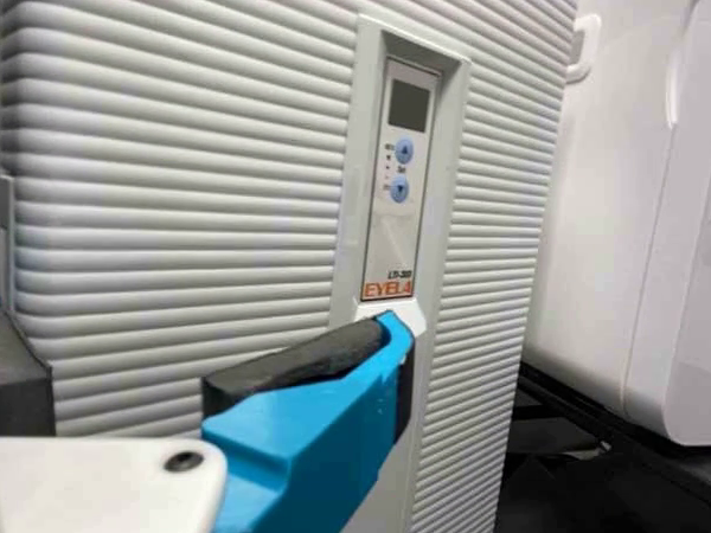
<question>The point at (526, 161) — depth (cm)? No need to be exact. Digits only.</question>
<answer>31</answer>
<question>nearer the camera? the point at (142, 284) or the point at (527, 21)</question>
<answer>point at (142, 284)</answer>
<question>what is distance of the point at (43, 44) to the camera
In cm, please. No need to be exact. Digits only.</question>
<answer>15</answer>
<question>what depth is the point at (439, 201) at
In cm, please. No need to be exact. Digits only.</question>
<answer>26</answer>
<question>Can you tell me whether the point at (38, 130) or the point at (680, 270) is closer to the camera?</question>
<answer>point at (38, 130)</answer>
